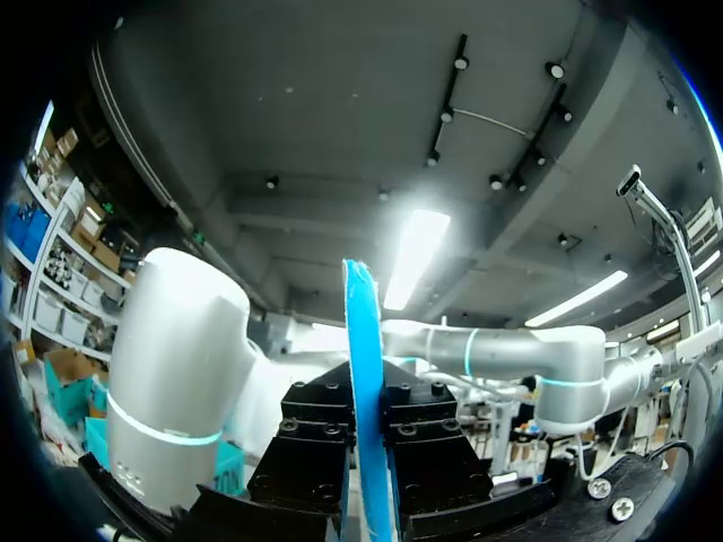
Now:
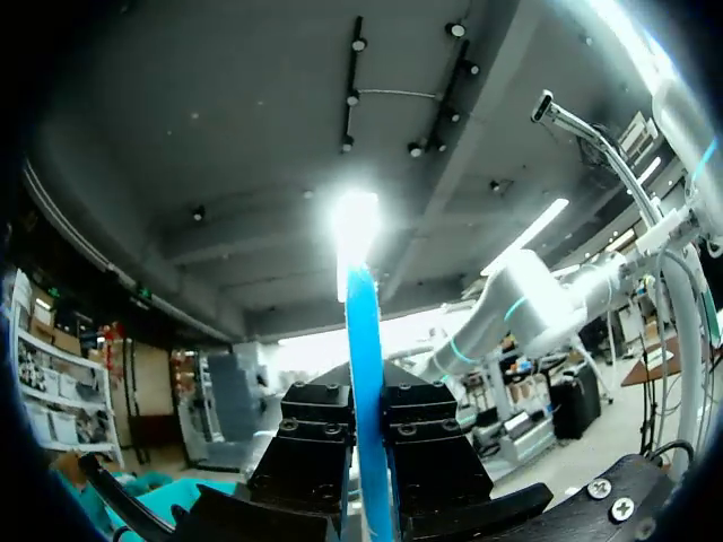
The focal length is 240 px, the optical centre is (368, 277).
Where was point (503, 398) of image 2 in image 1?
[502, 452]
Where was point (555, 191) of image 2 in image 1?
[617, 261]
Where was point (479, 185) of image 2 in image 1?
[548, 235]
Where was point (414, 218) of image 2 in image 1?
[478, 250]
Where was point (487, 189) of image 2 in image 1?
[555, 241]
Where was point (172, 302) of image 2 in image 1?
[222, 254]
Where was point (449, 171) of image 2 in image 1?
[523, 213]
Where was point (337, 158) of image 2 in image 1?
[420, 170]
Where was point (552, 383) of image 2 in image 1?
[553, 455]
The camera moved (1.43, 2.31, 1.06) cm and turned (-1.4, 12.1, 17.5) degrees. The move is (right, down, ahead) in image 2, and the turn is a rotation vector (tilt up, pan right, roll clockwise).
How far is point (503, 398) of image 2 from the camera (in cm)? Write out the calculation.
Match in image 1: (502, 452)
Lens distortion: too large to triangulate
Estimated depth ≈ 159.9 cm
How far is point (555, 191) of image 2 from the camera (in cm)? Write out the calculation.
Match in image 1: (617, 261)
Lens distortion: too large to triangulate
Estimated depth ≈ 281.8 cm
